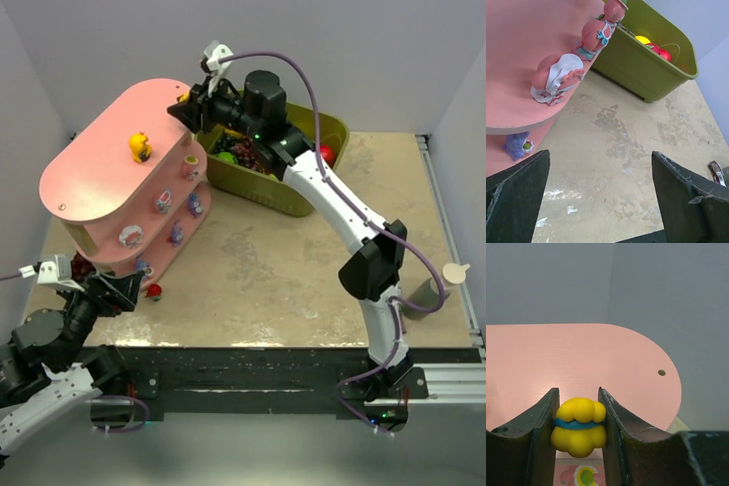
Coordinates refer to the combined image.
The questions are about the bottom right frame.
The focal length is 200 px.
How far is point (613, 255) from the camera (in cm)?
57.7
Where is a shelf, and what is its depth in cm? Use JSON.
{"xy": [567, 354], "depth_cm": 23.8}
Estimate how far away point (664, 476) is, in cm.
4.1
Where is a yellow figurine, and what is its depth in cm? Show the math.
Pixel: (578, 427)
Opposite edges: (576, 457), (582, 398)
Span in the image = √((582 - 576)² + (457 - 398)²) = 59 px
Physical span ≈ 2.9 cm
Depth = focal length · physical span / span in the image = 200 · 2.9 / 59 = 9.8 cm
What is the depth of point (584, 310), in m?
0.662
